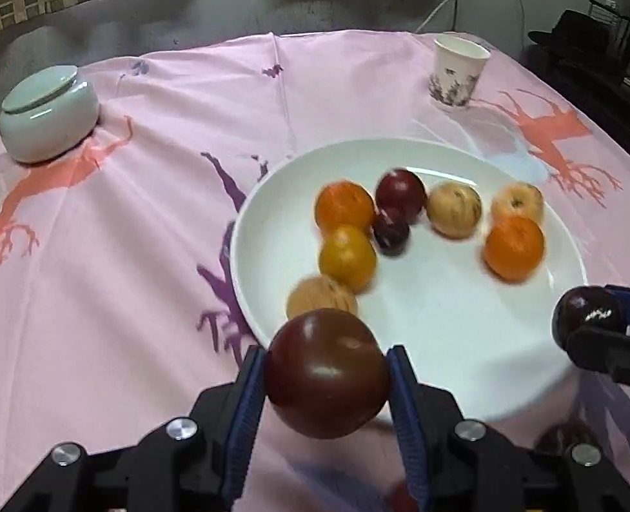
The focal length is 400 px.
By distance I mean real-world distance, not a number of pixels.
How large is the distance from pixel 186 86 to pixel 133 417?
0.42 m

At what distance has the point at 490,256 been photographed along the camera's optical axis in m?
0.26

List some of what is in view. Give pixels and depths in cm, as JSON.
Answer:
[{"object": "patterned paper cup", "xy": [457, 71], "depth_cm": 40.2}, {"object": "white plate", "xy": [454, 322], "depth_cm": 24.9}, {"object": "pale green lidded jar", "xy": [48, 113], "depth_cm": 35.0}, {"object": "dark red plum", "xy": [328, 384], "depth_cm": 10.1}]

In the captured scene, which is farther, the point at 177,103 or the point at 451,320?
the point at 177,103

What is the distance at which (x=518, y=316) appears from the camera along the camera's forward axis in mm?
250

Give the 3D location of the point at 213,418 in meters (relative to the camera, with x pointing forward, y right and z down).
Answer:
(0.088, -0.025, 0.039)

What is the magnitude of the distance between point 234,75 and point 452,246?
374mm

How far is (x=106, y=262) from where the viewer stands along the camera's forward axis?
28.2 centimetres

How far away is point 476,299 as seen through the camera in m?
0.26

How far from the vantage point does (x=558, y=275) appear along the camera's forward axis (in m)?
0.26

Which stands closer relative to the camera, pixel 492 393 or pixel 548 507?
pixel 548 507

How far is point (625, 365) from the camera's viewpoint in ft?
0.36

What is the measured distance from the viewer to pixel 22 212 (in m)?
0.32

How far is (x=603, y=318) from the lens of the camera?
0.466 feet

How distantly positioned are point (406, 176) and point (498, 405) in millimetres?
177

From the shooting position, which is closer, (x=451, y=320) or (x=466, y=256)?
(x=451, y=320)

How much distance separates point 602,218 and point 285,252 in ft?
1.01

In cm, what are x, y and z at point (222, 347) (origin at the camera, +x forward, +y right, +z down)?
(23.5, -5.7, 5.6)
